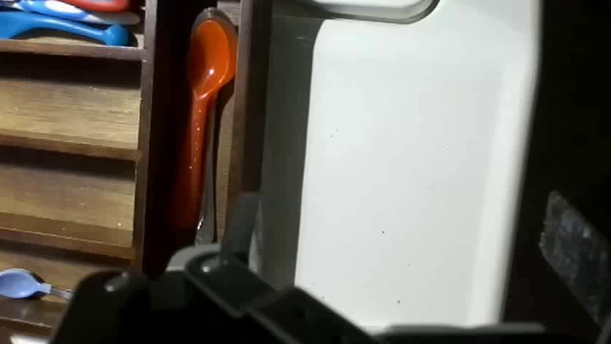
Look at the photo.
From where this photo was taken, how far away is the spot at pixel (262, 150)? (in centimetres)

roughly 40.9 centimetres

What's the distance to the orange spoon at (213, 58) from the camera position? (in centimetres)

roughly 39.1 centimetres

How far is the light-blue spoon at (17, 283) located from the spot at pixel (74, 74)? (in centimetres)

roughly 18.0 centimetres

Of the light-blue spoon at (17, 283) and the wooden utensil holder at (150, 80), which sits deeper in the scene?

the light-blue spoon

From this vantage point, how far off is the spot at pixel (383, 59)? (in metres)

roughly 0.386 metres

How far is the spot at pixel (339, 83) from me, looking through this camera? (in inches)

roughly 15.5 inches

